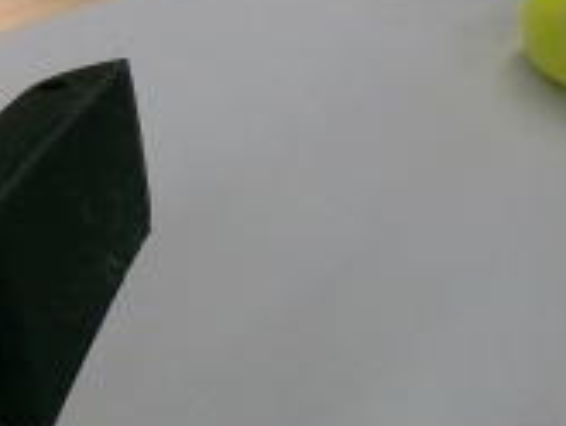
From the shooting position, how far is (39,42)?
370mm

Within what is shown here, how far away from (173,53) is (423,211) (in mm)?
148

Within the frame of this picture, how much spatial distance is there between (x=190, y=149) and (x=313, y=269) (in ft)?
0.264

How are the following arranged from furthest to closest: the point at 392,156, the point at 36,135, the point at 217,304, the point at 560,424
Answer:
the point at 392,156 > the point at 217,304 > the point at 560,424 > the point at 36,135

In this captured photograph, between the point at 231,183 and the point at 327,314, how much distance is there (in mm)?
73

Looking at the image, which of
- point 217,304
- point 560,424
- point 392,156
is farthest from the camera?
point 392,156

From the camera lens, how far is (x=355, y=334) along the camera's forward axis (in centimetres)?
26.9

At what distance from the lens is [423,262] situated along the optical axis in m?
0.290

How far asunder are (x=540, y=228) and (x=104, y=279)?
0.800 ft

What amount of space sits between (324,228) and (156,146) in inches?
3.25

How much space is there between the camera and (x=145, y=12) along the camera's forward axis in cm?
38.8

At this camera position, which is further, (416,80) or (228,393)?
(416,80)

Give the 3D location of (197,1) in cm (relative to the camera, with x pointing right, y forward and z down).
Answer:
(-4.4, 39.6, -11.1)

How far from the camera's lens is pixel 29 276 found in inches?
3.08

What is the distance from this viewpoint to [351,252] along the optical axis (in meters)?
0.293

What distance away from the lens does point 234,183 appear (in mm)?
314

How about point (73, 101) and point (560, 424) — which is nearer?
point (73, 101)

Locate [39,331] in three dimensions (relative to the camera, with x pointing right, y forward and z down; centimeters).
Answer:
(-2.4, 8.1, 1.2)

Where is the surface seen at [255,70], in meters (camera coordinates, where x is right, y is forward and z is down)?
(-0.012, 0.360, -0.068)

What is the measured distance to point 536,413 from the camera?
25.0cm

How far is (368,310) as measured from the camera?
0.276 meters

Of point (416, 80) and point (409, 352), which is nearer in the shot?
point (409, 352)

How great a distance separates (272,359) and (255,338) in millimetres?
10
